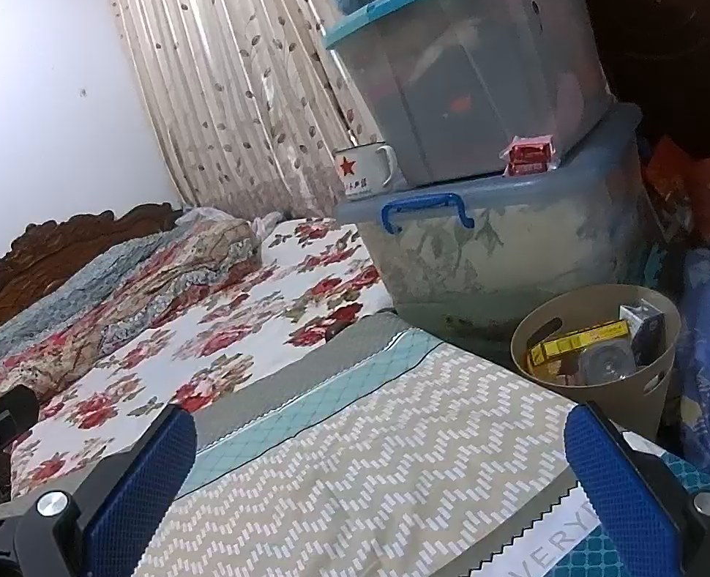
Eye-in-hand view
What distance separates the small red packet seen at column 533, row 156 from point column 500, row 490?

Around 0.4 meters

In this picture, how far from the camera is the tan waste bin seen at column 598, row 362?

Around 0.4 meters

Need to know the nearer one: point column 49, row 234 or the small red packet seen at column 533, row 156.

The small red packet seen at column 533, row 156

